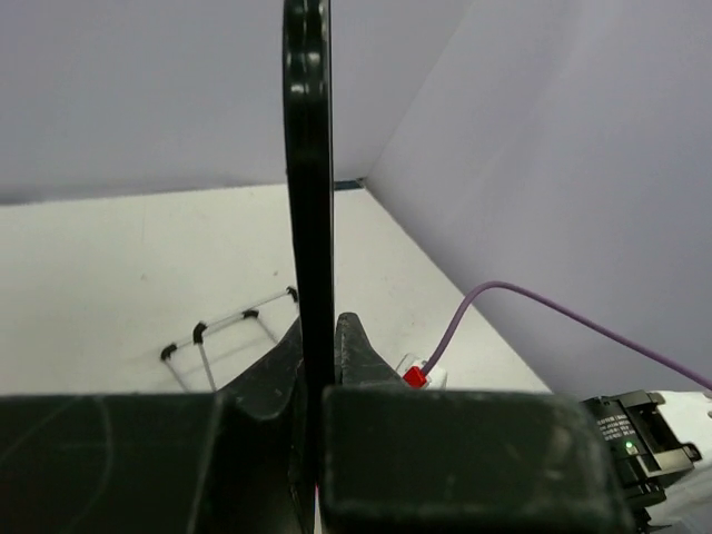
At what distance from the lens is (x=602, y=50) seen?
72.9 centimetres

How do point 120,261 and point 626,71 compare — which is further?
point 626,71

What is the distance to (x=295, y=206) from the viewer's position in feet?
0.201

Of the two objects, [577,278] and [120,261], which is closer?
[120,261]

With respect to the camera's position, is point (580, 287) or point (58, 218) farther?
point (580, 287)

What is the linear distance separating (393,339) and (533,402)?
0.734m

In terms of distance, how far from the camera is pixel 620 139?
29.04 inches

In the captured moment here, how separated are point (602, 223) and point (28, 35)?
0.881 meters

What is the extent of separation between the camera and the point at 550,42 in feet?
2.559

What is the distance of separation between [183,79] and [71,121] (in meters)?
0.157

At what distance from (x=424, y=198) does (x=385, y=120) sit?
19.8 cm

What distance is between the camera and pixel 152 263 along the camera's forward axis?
639 millimetres

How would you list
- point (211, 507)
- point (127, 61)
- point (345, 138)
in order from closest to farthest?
point (211, 507) → point (127, 61) → point (345, 138)

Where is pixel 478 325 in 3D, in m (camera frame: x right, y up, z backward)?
(0.270, -0.111, -0.897)

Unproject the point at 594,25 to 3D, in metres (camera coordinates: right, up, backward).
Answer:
(0.417, 0.416, -0.729)

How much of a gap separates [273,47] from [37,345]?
0.519 m

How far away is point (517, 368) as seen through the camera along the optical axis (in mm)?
859

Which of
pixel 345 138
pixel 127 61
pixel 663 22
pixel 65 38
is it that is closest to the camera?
pixel 65 38

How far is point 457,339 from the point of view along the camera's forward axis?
2.740 feet

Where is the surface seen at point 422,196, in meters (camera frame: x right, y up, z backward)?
(0.174, 0.175, -1.024)

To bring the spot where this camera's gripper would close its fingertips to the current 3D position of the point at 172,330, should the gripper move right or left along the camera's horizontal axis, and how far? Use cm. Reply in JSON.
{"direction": "left", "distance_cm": 22.7}

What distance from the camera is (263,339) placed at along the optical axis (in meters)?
0.635

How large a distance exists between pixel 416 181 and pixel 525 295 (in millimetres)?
354

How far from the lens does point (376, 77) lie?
85.7 centimetres

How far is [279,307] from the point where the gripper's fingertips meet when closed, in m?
0.554

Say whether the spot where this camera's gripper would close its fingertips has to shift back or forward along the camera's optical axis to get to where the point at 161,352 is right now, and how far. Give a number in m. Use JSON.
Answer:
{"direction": "forward", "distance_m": 0.399}

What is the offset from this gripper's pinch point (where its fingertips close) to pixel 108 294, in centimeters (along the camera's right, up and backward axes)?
(-31.0, -1.4, -42.3)
